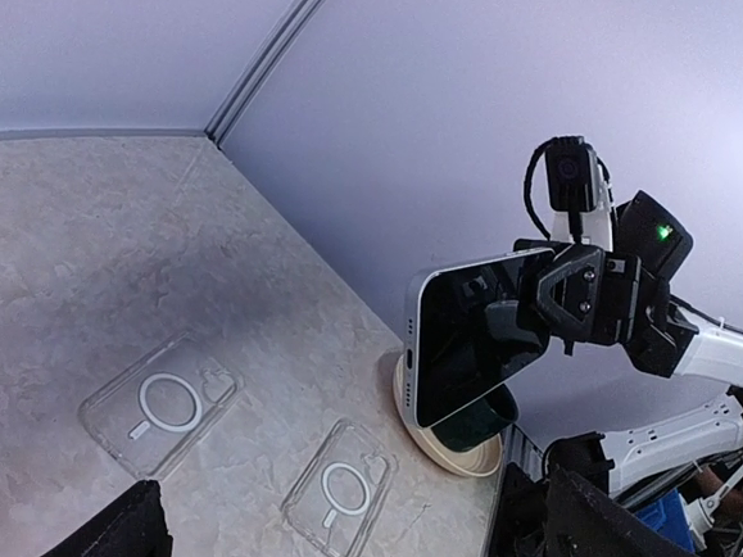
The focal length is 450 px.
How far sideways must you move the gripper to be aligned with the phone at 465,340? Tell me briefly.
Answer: Looks like 5.0 cm to the right.
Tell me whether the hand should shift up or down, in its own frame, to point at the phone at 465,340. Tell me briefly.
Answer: It's down in the gripper's frame.
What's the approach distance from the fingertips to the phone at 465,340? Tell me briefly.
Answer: 10.3 cm along the approach axis.
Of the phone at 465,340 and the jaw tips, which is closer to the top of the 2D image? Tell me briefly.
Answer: The phone at 465,340 is closer to the top edge than the jaw tips.
